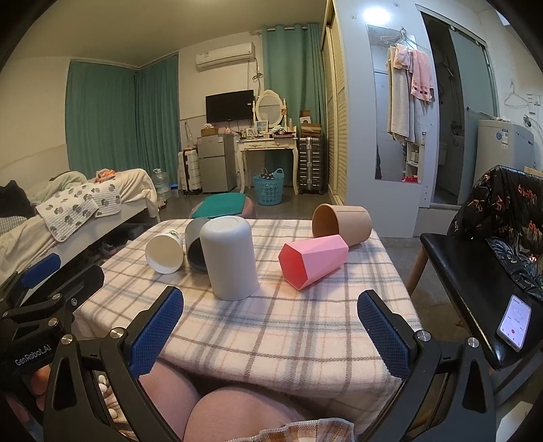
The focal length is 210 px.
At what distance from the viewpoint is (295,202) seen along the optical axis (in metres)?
2.30

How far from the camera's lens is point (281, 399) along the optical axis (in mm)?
167

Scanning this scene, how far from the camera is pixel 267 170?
2765 millimetres

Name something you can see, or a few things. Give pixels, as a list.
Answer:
- chair [475,272]
- phone [514,321]

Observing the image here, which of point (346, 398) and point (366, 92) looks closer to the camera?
point (346, 398)

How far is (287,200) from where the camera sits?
7.756ft

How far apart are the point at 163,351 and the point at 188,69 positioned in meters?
3.65

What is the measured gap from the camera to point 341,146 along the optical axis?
5.420 ft

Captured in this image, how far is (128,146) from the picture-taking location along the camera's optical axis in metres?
2.77

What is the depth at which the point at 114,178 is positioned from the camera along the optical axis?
4.108 feet

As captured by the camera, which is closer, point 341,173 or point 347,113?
point 347,113

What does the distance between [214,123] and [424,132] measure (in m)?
2.66

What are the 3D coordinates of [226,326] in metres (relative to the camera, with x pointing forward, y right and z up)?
(0.232, -0.055, -0.119)

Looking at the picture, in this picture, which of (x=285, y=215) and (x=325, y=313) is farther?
(x=285, y=215)

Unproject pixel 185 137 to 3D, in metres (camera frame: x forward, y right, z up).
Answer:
(2.922, -1.371, 1.452)

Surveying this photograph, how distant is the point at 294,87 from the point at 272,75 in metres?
0.36

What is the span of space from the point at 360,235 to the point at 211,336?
29.2 centimetres

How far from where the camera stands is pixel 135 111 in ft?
8.97
